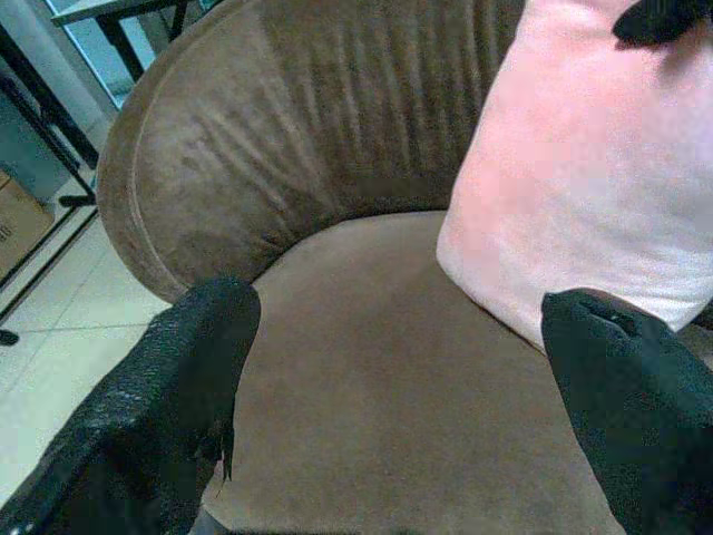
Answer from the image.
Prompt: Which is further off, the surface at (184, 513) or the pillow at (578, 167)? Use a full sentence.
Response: In this photo, of the surface at (184, 513) and the pillow at (578, 167), the more distant one is the pillow at (578, 167).

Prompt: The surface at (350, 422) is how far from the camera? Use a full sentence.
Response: The distance between the lens and the surface at (350, 422) is 474 millimeters.

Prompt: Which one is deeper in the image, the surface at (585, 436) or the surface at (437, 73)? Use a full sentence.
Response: Between the surface at (437, 73) and the surface at (585, 436), the greater distance from the camera belongs to the surface at (437, 73).

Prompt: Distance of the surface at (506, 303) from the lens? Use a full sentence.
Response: By my estimate, the surface at (506, 303) is 472 millimeters from the camera.

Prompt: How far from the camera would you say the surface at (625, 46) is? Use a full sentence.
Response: The surface at (625, 46) sits 302 millimeters from the camera.

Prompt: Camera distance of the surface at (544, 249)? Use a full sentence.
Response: From where the picture was taken, the surface at (544, 249) is about 402 millimeters away.

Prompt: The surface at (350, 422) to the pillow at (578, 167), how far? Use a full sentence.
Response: The distance from the surface at (350, 422) to the pillow at (578, 167) is 324 millimeters.

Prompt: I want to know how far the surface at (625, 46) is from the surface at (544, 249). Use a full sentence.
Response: A straight line from the surface at (625, 46) to the surface at (544, 249) would be 166 millimeters long.

